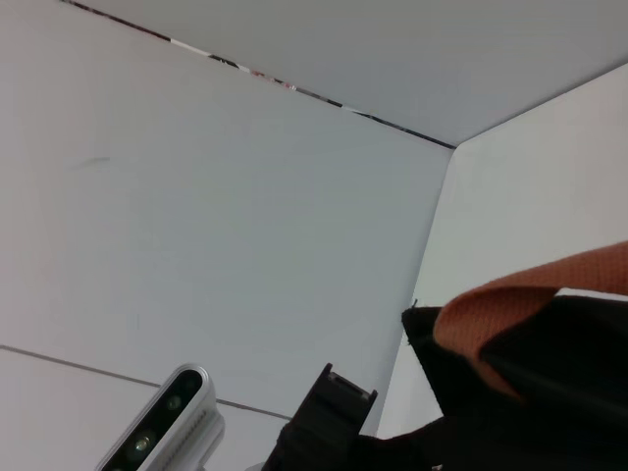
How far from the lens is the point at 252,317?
2.396 feet

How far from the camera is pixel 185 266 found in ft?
2.34

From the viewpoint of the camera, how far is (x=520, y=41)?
0.52 meters

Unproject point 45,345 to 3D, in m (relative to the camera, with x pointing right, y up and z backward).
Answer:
(-0.310, -0.122, -0.676)

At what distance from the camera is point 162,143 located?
0.71 m

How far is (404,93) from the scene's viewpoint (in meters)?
0.68

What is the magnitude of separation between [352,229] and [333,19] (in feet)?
0.92

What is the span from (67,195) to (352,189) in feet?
1.12

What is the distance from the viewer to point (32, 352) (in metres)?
0.67

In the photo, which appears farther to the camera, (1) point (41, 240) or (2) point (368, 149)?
(2) point (368, 149)

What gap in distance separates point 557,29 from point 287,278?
0.41 meters

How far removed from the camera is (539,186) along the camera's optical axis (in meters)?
0.57

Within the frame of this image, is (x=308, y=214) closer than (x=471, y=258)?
No

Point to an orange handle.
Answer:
(534, 295)

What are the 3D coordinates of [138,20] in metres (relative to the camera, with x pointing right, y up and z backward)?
(-0.209, 0.250, -0.691)

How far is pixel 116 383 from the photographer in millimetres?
690

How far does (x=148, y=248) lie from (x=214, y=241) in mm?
77
